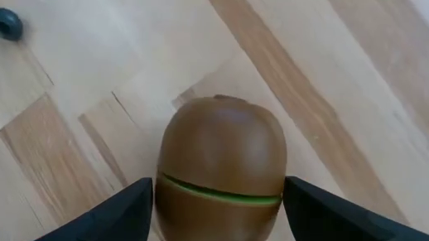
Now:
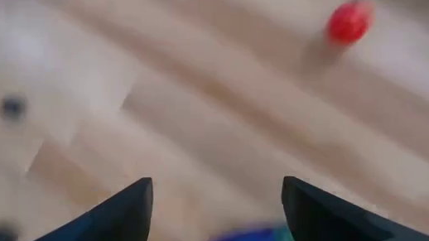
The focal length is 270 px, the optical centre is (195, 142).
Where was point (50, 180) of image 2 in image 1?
[32, 157]
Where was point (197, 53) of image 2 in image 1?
[330, 66]
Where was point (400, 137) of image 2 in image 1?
out of view
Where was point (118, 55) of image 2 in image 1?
[205, 16]
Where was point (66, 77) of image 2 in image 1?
[111, 14]
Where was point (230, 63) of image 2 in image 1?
[373, 102]
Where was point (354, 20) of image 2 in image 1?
out of view
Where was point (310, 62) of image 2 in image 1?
out of view
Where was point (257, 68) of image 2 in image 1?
[408, 126]
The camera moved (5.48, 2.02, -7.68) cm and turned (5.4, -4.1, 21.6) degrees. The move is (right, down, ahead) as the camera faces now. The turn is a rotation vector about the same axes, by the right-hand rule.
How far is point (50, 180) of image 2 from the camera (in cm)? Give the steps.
In image 1: (32, 157)
Lens distortion: small
With the camera's turn undone = (32, 157) rotated by (-5.4, 4.1, -21.6) degrees = (75, 236)
Disparity in y = 236 − 180 = 56 px
Pixels from centre = 236 − 142 = 94 px
Depth = (focal length × move down − pixels from centre × move ahead) / disparity = (270 × 2.02 − 94 × (-7.68)) / 56 = (545.4 − (-721.92)) / 56 = 1267.32 / 56 = 22.6 cm
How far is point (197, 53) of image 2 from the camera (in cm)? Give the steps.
In image 1: (330, 66)
Lens distortion: small
With the camera's turn undone = (330, 66) rotated by (-5.4, 4.1, -21.6) degrees = (317, 42)
Disparity in x = 317 − 197 = 120 px
Pixels from centre = 317 − 195 = 122 px
Depth = (focal length × move right − pixels from centre × move ahead) / disparity = (270 × 5.48 − 122 × (-7.68)) / 120 = (1479.6 − (-936.96)) / 120 = 2416.56 / 120 = 20.1 cm
